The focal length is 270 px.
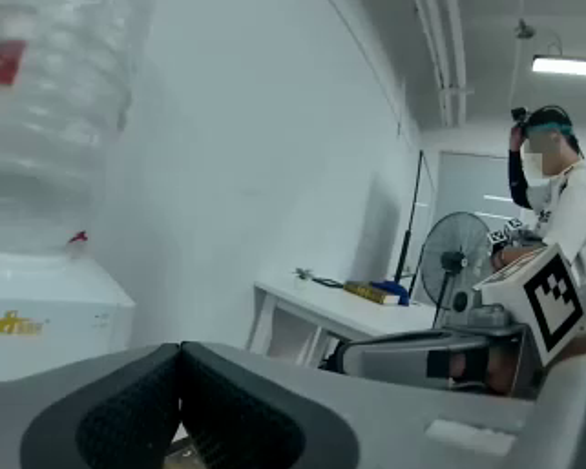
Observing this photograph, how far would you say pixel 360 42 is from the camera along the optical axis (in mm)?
1644

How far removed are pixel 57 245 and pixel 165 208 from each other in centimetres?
36.7

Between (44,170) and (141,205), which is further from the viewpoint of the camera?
(141,205)

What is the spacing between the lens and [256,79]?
33.37 inches

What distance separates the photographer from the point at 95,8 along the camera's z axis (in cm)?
19.8

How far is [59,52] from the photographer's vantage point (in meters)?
0.183

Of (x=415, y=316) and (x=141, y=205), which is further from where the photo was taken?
(x=415, y=316)

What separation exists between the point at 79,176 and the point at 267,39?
34.80 inches

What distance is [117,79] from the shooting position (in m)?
0.272

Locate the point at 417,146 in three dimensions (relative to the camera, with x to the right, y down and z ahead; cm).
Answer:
(172.5, -111.8, 378.6)

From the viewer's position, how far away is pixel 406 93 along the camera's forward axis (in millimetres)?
2923

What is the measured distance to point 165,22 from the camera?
1.690 feet

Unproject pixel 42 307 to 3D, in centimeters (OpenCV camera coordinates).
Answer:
(-25.2, 9.0, 20.8)

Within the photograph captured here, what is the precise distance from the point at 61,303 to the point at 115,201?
1.185 ft

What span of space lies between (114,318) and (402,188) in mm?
3315

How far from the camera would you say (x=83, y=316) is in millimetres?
252

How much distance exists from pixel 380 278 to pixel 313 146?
218.1 centimetres

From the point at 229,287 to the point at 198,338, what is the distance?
0.203 m

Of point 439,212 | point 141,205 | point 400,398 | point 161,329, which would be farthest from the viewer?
point 439,212

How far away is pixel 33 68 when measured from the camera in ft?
0.547

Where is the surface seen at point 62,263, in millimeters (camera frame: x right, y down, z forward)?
(-307, 51, 290)

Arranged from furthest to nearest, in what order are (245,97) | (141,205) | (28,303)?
(245,97) → (141,205) → (28,303)

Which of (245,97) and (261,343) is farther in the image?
(261,343)
